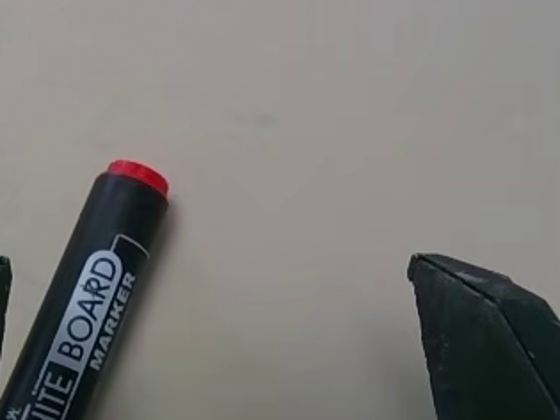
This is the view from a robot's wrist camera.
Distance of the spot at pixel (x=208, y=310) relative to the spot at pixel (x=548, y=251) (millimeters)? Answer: 92 millimeters.
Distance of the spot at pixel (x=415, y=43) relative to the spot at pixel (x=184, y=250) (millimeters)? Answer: 92 millimeters.
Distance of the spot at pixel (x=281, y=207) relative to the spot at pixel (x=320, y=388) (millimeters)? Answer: 45 millimeters.
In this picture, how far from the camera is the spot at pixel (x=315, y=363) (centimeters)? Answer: 17 centimeters.
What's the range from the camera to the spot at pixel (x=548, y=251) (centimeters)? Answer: 20 centimeters.
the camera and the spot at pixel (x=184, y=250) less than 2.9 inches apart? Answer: No.
